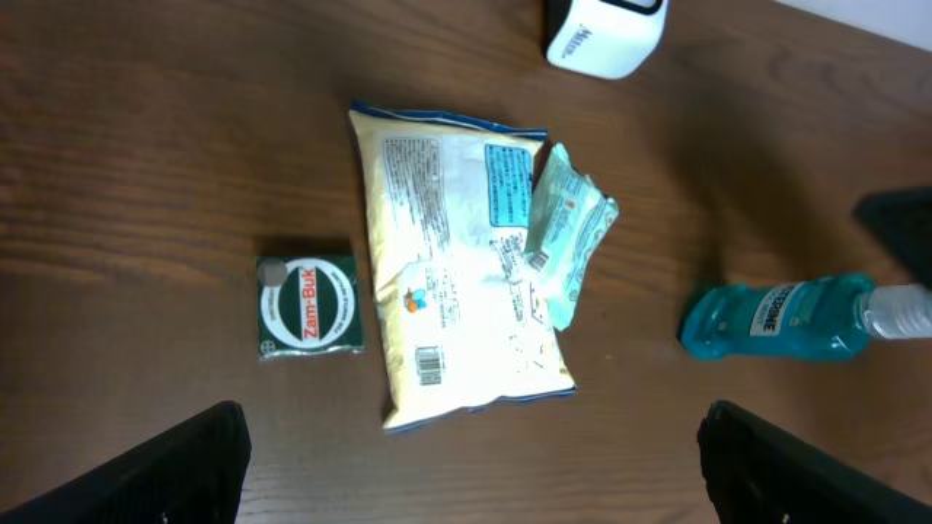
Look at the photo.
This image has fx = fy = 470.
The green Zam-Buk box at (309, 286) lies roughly two hundred twenty-three millimetres from the fingertips.
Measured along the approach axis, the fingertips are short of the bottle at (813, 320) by one hundred ninety-four millimetres.
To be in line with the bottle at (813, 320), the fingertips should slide two hundred thirty millimetres to the right.
